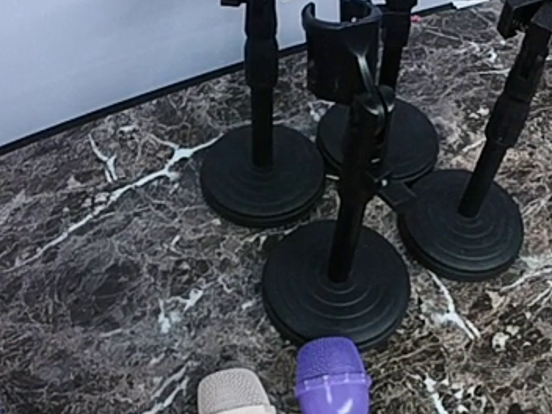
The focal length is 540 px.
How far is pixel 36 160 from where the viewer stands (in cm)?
48.6

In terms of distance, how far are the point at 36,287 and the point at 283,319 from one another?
0.200m

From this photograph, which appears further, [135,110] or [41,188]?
[135,110]

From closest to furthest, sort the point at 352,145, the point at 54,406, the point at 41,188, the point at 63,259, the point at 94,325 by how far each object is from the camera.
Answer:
the point at 352,145
the point at 54,406
the point at 94,325
the point at 63,259
the point at 41,188

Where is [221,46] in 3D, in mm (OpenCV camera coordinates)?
(-60, -174, 566)

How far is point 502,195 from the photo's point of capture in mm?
438

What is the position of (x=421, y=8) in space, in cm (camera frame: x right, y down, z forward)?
(19.5, -26.6, 67.2)

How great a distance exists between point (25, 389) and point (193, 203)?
0.207 metres

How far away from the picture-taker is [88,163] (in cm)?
48.4

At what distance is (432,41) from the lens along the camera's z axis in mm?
601

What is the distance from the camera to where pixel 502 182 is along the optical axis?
46.8 centimetres

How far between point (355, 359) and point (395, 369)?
5.5cm

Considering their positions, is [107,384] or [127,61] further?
[127,61]

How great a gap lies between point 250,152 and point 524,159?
0.266m

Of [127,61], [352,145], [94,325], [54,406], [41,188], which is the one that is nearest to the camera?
[352,145]

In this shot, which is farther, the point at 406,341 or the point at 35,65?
the point at 35,65

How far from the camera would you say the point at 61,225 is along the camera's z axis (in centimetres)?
44.1

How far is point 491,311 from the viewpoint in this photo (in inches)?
15.38

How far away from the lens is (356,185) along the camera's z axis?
0.970 feet

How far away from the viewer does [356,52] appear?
249mm

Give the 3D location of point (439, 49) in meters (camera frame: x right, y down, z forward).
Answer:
(0.192, -0.183, 0.590)

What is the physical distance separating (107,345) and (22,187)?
7.33 inches

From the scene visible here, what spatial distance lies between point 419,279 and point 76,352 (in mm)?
267
